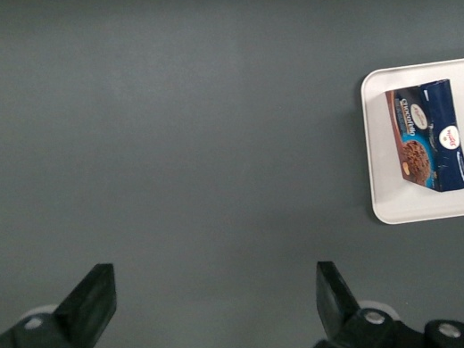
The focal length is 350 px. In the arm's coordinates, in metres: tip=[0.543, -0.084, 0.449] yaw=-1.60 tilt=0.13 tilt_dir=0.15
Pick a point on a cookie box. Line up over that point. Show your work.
Cookie box: at (428, 135)
Spot straight below the gripper: (235, 173)
Gap right in the image ≈ 0.261 m
Gap up in the image ≈ 0.061 m
Image right, in the arm's axes = (cos(yaw), sin(yaw)) = (cos(-1.60), sin(-1.60)) = (-0.029, -1.000)
Image up, in the arm's axes = (-sin(yaw), cos(yaw)) = (1.000, -0.029)
Move = gap right × image right + gap up × image up = 0.261 × (-0.029, -1.000) + 0.061 × (1.000, -0.029) = (0.053, -0.263) m
Goal = tip + move = (0.543, -0.084) + (0.053, -0.263) = (0.596, -0.347) m
Distance to move = √(0.053² + (-0.263)²) = 0.268 m
Lined up already (within 0.02 m)? 0.268 ≥ 0.02, so no
